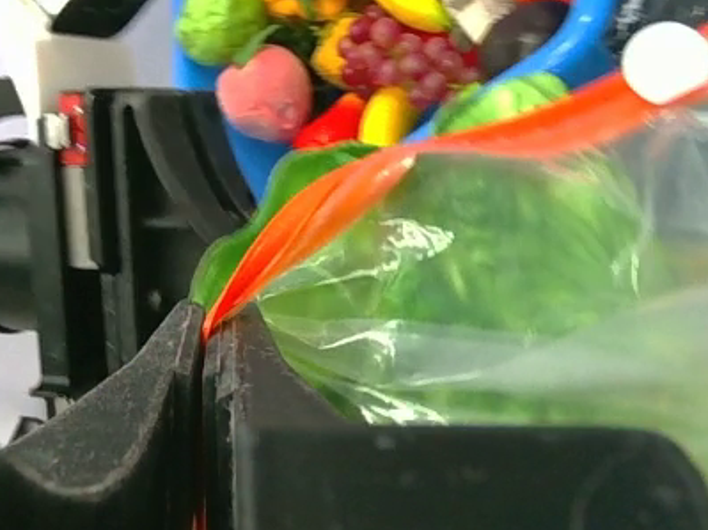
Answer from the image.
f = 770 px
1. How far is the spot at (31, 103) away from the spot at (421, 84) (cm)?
35.1 cm.
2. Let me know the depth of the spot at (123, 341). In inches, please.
8.6 in.
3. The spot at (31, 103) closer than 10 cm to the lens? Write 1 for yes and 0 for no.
0
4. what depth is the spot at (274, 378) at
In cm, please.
10.1 cm.
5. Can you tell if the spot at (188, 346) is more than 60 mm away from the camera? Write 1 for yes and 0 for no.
1
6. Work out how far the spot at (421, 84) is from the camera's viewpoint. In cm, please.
51.6 cm.
